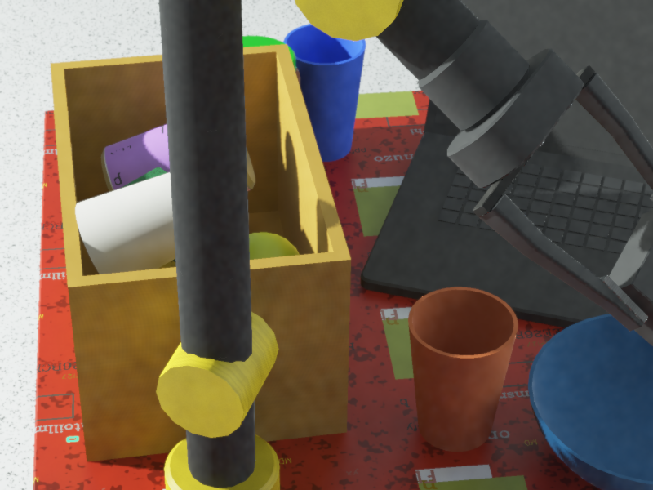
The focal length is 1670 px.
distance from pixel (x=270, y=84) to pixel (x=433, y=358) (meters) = 0.33
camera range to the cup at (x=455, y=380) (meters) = 1.22
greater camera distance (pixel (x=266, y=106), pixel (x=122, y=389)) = pixel (x=266, y=106)
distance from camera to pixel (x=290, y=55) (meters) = 1.48
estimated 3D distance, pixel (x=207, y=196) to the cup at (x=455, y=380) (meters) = 0.28
